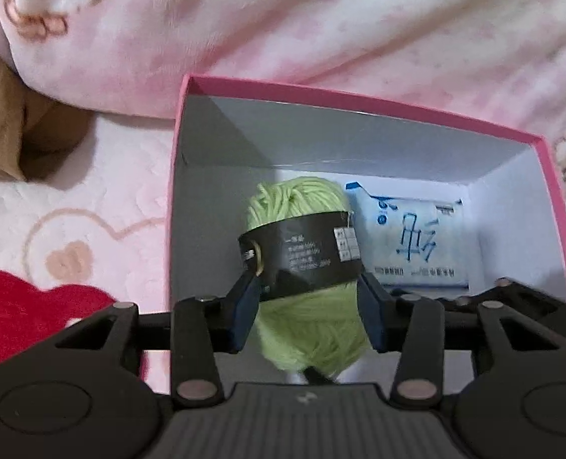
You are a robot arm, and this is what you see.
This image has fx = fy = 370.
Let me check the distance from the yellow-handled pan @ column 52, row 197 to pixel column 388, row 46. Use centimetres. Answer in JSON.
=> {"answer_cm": null}
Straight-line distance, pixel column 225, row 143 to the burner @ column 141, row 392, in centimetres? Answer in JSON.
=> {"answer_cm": null}
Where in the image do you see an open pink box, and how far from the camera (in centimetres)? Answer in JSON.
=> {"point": [351, 100], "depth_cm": 20.9}
